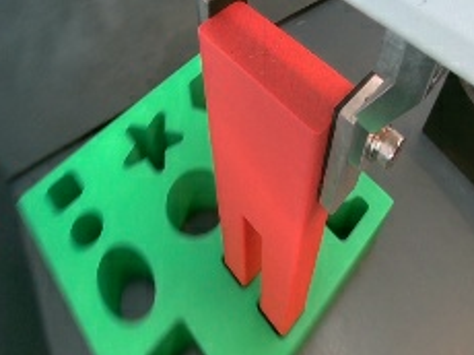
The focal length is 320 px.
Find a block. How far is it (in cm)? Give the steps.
Position in the image: (139, 219)
Opposite edges: (52, 172), (300, 347)
Size in pixels = √((300 − 52)² + (347 − 172)²) = 304 px
Actual size ≈ 24.2 cm
Depth = focal length × actual size / size in pixels = 320 × 24.2 / 304 = 25.5 cm
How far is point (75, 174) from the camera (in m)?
0.289
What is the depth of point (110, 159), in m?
0.294
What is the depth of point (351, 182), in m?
0.126
